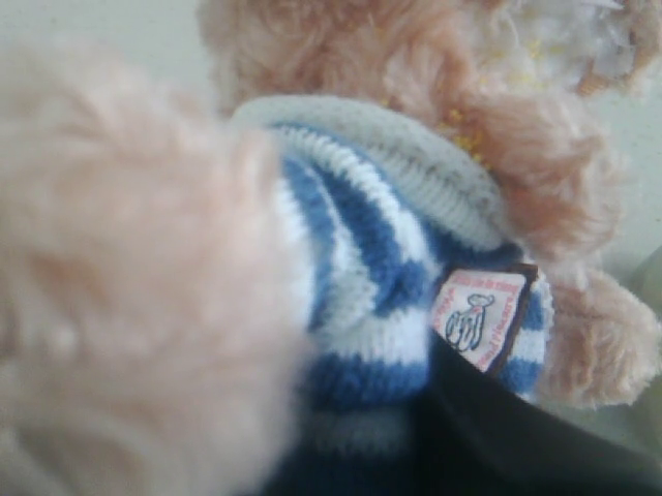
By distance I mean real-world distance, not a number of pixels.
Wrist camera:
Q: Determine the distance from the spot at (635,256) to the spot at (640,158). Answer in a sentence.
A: The real-world distance between the spot at (635,256) and the spot at (640,158) is approximately 2.4 inches.
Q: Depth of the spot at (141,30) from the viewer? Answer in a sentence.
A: From the viewpoint of this photo, the spot at (141,30) is 10.6 inches away.
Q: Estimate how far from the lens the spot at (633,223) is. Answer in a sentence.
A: In this image, the depth of the spot at (633,223) is roughly 11.3 inches.
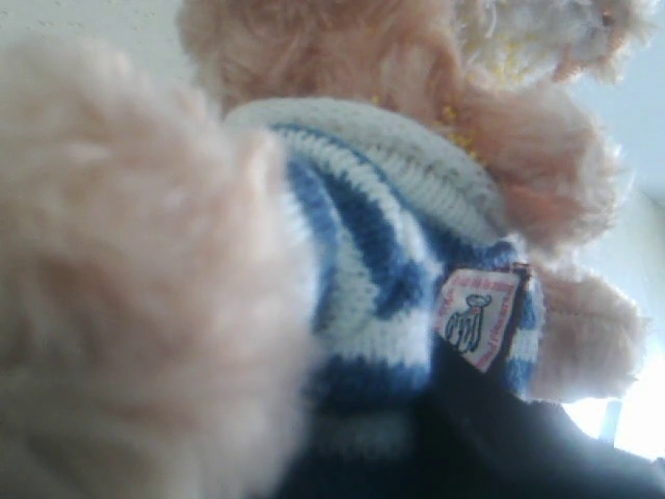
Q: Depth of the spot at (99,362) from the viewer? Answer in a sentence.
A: From the viewpoint of this photo, the spot at (99,362) is 2.5 inches away.
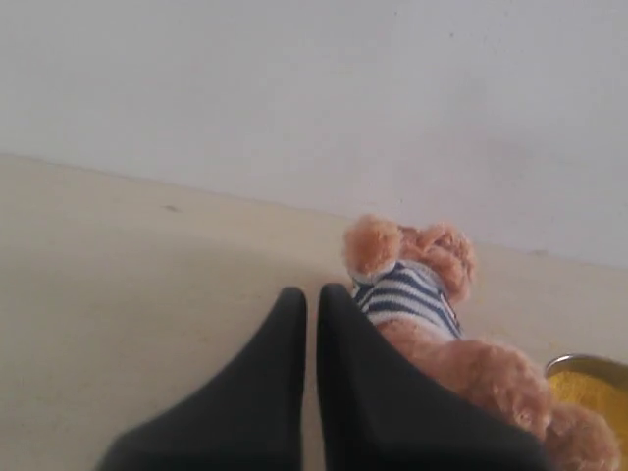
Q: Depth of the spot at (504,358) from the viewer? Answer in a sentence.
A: From the viewpoint of this photo, the spot at (504,358) is 10.3 inches away.
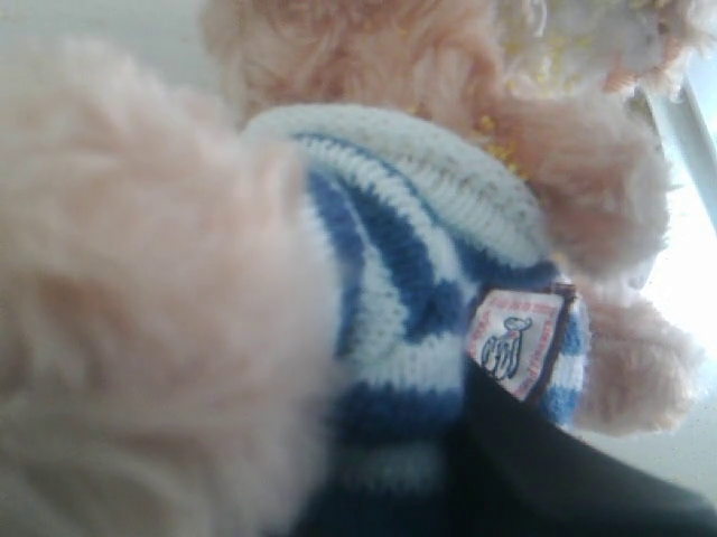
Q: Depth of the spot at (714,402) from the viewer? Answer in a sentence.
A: From the viewpoint of this photo, the spot at (714,402) is 16.3 inches away.
